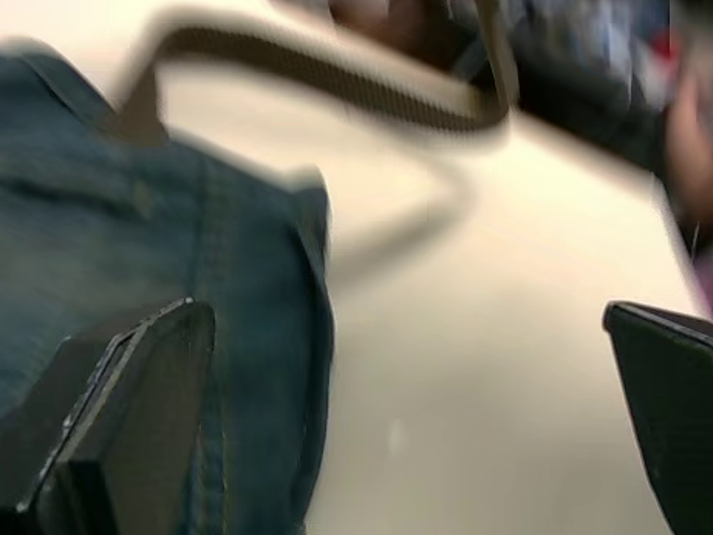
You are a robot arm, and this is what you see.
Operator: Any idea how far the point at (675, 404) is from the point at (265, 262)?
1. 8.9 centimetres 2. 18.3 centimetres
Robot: 2
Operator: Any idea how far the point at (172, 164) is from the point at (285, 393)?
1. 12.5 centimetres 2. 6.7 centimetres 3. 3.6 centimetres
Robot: 1
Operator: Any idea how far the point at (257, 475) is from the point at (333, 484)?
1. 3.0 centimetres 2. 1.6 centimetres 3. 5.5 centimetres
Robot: 1
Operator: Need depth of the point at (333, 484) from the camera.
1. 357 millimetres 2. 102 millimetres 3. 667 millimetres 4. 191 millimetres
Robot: 4
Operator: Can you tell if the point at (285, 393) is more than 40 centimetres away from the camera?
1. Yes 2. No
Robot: 2
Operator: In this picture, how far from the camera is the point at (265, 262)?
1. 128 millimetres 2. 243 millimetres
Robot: 2
